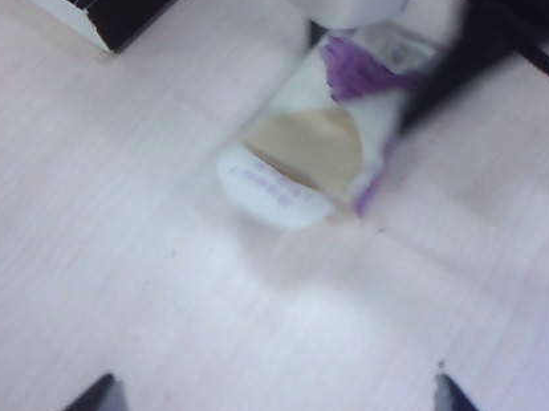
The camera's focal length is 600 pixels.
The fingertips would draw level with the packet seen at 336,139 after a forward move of 0.143 meters.
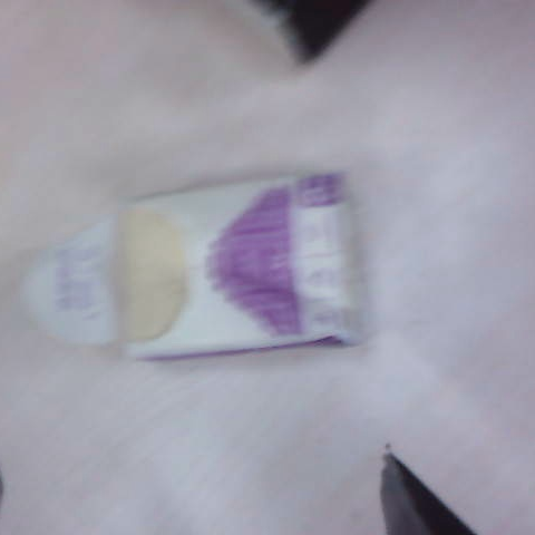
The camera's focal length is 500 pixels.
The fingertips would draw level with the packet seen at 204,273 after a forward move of 0.068 meters.
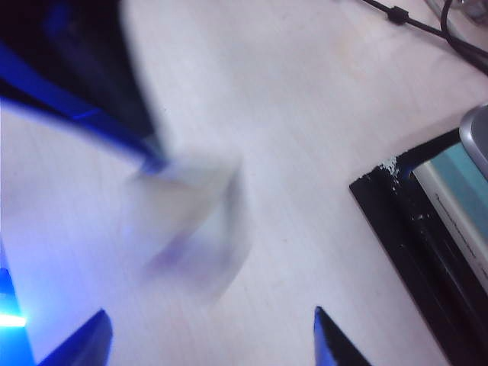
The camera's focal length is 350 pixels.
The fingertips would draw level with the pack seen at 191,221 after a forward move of 0.202 meters.
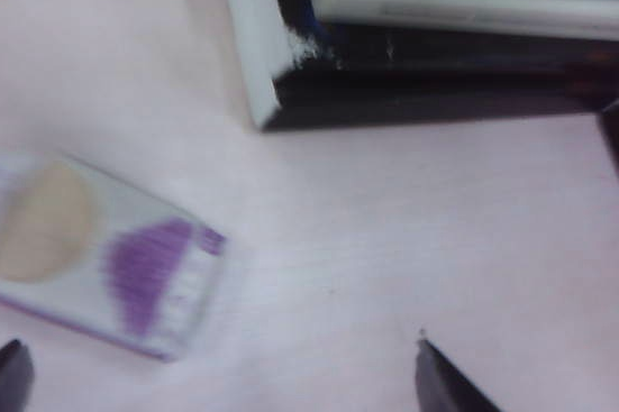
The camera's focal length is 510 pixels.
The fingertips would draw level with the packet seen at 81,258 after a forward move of 0.077 meters.
